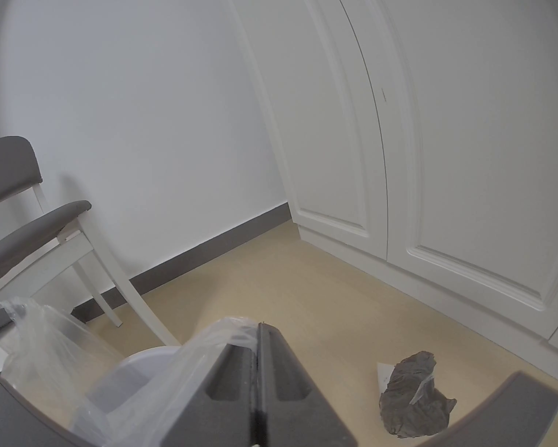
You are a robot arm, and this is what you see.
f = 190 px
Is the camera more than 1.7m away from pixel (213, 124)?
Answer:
No.
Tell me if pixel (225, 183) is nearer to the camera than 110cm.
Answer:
Yes.
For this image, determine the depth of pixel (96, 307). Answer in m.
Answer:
About 0.557m.
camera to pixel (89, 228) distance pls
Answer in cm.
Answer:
The camera is 24.1cm from pixel (89, 228).
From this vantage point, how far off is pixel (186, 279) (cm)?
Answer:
The camera is 71.8cm from pixel (186, 279).
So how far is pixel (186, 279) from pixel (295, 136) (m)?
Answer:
They're about 0.679m apart.
